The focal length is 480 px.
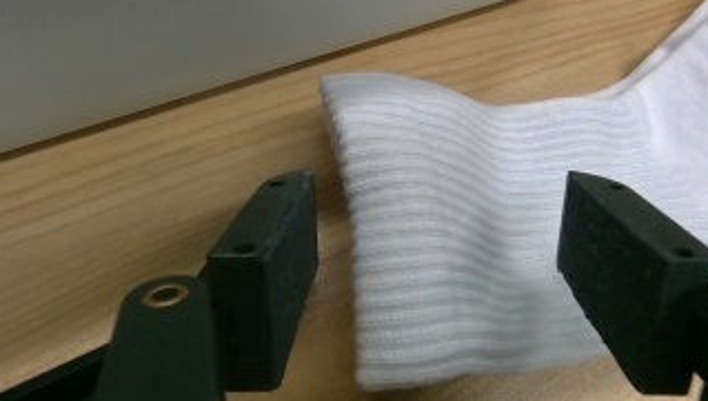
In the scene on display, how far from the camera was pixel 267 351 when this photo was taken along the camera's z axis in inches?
3.21

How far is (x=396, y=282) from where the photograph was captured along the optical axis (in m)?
0.15

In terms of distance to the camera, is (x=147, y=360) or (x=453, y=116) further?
(x=453, y=116)

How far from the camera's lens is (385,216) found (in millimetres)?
158

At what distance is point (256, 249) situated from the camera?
0.08 meters

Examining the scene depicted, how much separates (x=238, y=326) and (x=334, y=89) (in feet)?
0.35

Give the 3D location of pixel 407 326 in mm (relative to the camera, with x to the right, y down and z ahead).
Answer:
(16, 38, 148)

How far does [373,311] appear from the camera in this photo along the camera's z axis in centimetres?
14.9

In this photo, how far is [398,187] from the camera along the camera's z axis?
0.16 meters

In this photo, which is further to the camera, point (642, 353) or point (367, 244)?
point (367, 244)

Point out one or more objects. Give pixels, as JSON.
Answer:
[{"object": "white sock", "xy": [444, 247]}]

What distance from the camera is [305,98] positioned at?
0.617 ft

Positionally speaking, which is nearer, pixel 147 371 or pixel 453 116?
pixel 147 371

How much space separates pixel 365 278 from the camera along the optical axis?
0.15 metres

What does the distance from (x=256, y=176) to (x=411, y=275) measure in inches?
2.52

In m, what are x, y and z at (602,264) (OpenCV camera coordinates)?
(0.048, 0.012, 0.090)

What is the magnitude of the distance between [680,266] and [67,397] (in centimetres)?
9.3

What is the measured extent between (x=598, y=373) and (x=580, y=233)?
108 millimetres
